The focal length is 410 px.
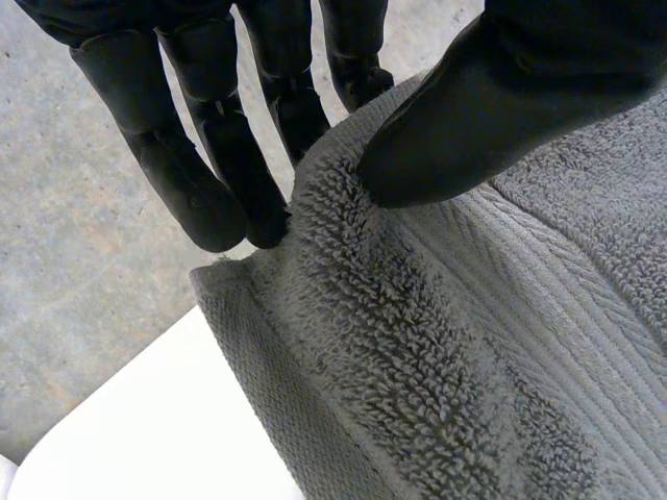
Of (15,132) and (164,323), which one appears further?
(164,323)

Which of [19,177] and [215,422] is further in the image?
[19,177]

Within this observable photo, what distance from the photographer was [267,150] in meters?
0.62

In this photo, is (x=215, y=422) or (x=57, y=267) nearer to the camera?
(x=215, y=422)

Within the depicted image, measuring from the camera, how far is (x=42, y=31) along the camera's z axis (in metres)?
0.48

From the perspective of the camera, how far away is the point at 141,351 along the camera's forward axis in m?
0.57

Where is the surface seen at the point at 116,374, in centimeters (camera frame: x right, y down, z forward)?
(-29.7, 16.5, 55.3)

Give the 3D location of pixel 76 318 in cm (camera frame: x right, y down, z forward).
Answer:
(-33.5, 8.4, 52.7)

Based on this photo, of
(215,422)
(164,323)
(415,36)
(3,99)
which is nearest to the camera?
(215,422)

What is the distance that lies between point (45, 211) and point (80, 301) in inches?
4.73

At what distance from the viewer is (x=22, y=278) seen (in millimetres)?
496

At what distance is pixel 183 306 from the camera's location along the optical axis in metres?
0.59

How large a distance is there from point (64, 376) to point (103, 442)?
0.438 ft

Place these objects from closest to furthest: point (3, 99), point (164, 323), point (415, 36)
point (3, 99), point (164, 323), point (415, 36)

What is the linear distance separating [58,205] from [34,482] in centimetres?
31.7

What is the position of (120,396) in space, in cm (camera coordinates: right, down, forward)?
(-26.7, 17.9, 50.6)

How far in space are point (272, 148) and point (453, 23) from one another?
17.27 inches

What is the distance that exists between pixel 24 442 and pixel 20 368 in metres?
0.10

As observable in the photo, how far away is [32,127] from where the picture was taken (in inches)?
19.02

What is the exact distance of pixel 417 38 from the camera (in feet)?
2.38

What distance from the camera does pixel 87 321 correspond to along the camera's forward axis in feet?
1.75

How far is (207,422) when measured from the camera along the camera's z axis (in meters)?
0.39

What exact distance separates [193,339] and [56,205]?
23.6 centimetres
